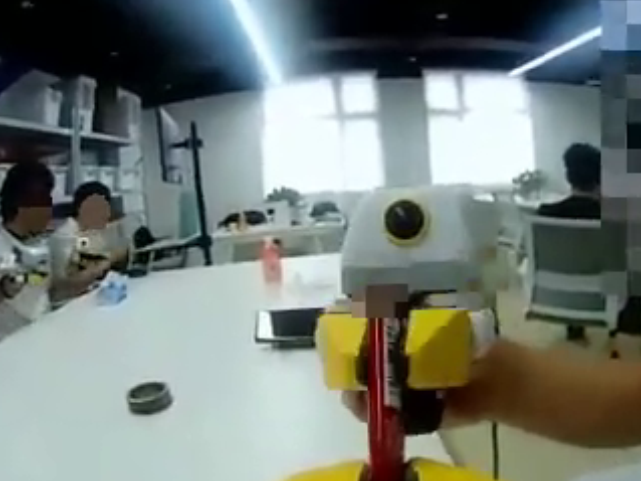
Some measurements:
**Question:** does the thin red coffee pouch at column 384, row 433 exceed 66 millimeters in distance from the camera
Answer in JSON.
**Answer:** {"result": true}

**Question:** In terms of distance to the camera, which is greater: the phone at column 292, row 323 or the surface at column 384, row 276? Answer in JSON.
**Answer:** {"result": "phone at column 292, row 323"}

**Question:** Tell me the distance between the camera and the surface at column 513, row 111. Measure in millimeters. Answer in JSON.
**Answer:** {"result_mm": 4565}

**Question:** In this picture, how far from the camera is the surface at column 99, row 473? Measure in millimeters. Answer in JSON.
**Answer:** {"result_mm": 443}

